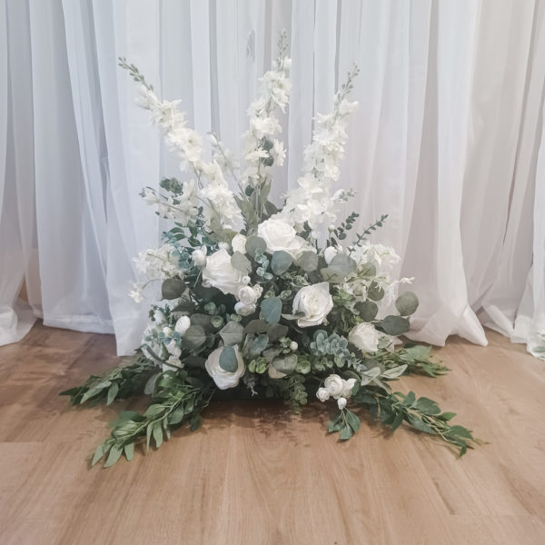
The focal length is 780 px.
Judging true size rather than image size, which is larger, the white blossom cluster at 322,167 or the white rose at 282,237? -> the white blossom cluster
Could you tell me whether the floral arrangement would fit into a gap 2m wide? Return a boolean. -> true
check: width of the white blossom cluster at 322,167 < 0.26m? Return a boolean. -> true
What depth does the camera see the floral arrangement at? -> roughly 1.4m
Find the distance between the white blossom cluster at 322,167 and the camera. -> roughly 1.5m
